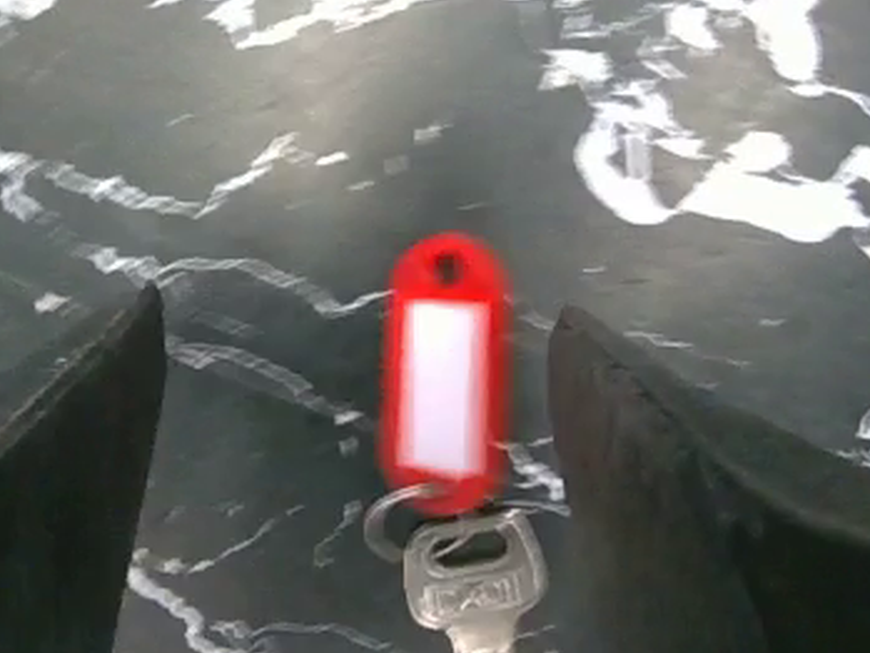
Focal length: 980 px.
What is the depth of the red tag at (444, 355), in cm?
17.9
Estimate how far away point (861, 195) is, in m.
0.174
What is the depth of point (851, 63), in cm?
17.3
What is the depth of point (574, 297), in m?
0.178
